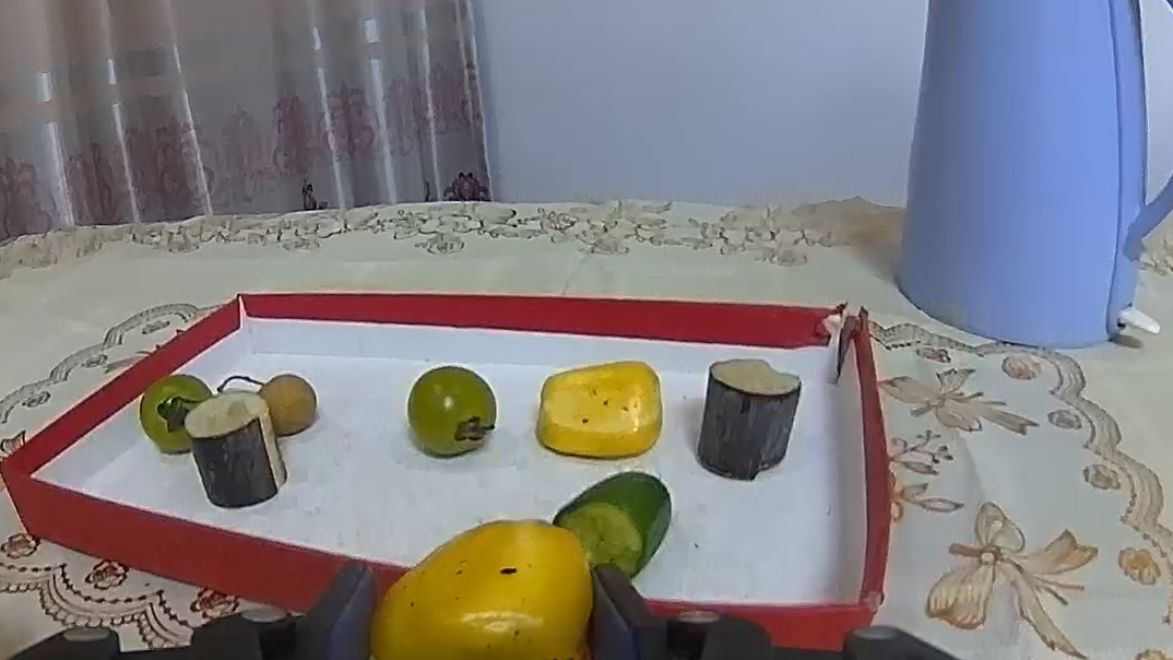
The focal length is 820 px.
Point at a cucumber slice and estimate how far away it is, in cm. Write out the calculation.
Location: (621, 519)
Endpoints: (593, 485), (654, 554)
Apparent size = sqrt((654 - 593)^2 + (554 - 485)^2) = 92 px
Actual size: about 2.8 cm
Distance from the camera = focal length * actual size / apparent size = 820 * 2.8 / 92 = 25.0 cm
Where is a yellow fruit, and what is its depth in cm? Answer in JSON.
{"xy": [488, 617], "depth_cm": 11.9}
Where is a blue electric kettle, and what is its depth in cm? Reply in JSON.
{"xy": [1028, 213], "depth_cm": 34.6}
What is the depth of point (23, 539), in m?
0.295
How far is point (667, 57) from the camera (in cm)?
114.6
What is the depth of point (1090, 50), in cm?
29.7
